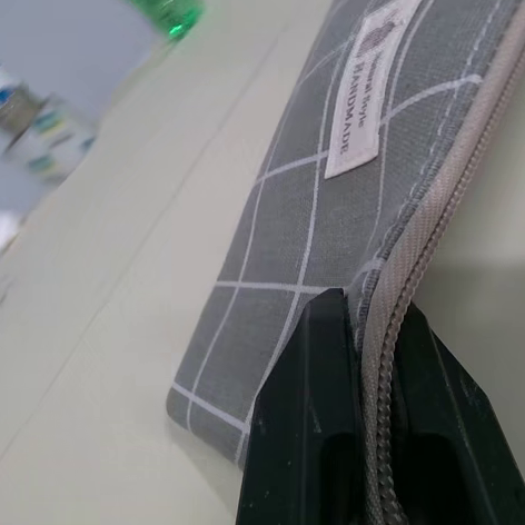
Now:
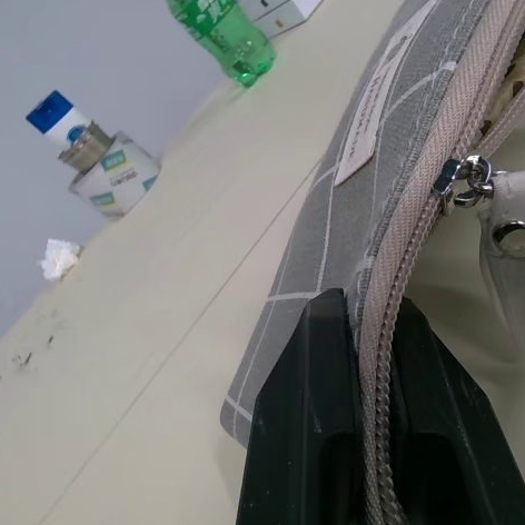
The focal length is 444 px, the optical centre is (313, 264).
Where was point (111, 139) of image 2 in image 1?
[43, 101]
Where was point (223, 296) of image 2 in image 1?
[177, 202]
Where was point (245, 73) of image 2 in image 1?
[175, 27]
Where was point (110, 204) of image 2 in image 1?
[49, 168]
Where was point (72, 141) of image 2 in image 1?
[3, 101]
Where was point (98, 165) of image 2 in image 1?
[32, 127]
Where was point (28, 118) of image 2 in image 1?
out of view
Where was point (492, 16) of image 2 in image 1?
moved
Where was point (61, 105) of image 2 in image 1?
out of view
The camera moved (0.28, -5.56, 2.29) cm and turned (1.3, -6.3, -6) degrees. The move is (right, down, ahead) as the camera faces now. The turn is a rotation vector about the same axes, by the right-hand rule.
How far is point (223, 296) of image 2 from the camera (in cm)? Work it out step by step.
Match in image 1: (177, 202)
Lens distortion: small
Without the rotation = (177, 202) rotated by (-1.3, 6.3, 6) degrees = (236, 203)
Shift in y = 203 - 296 = -93 px
Pixels from centre = 203 - 264 = -61 px
Depth = (focal length · move down - pixels from centre · move ahead) / shift = (444 · (-5.56) - (-61) · 2.29) / (-93) = (-2468.64 - (-139.69)) / (-93) = -2328.95 / (-93) = 25.0 cm
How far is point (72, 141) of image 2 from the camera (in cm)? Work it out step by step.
Match in image 1: (3, 101)
Lens distortion: small
Without the rotation = (3, 101) rotated by (-1.3, 6.3, 6) degrees = (89, 96)
Shift in y = 96 - 141 = -45 px
Pixels from centre = 96 - 264 = -168 px
Depth = (focal length · move down - pixels from centre · move ahead) / shift = (444 · (-5.56) - (-168) · 2.29) / (-45) = (-2468.64 - (-384.72)) / (-45) = -2083.92 / (-45) = 46.3 cm
